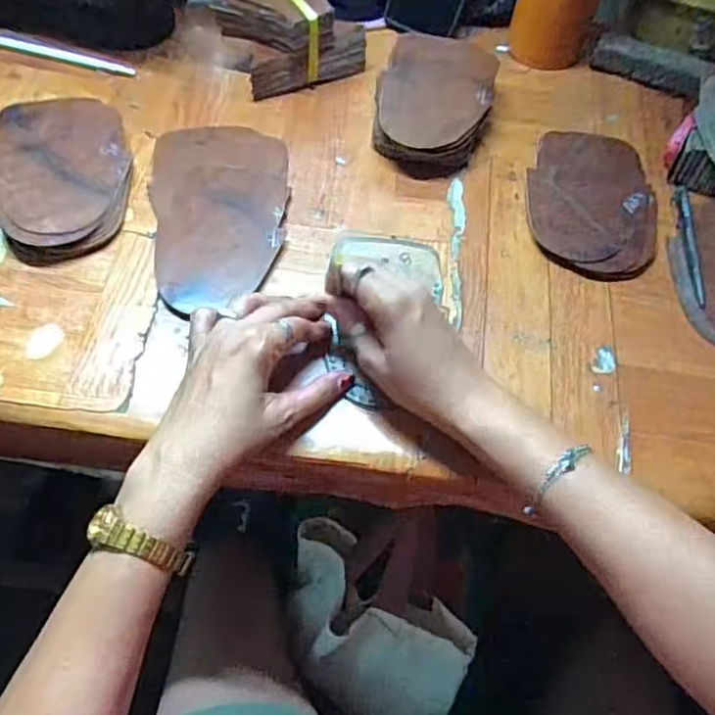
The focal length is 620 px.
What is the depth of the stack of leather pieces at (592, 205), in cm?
53.3
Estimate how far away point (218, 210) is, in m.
0.49
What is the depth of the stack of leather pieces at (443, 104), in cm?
57.3
